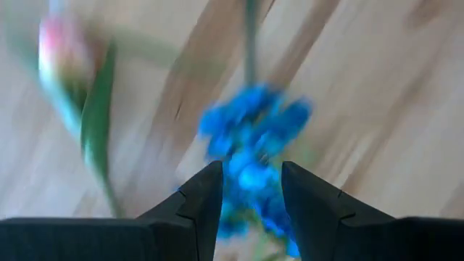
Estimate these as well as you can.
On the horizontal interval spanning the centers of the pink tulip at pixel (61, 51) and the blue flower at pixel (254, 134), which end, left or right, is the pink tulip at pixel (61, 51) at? left
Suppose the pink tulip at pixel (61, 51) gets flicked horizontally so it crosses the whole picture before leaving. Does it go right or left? right
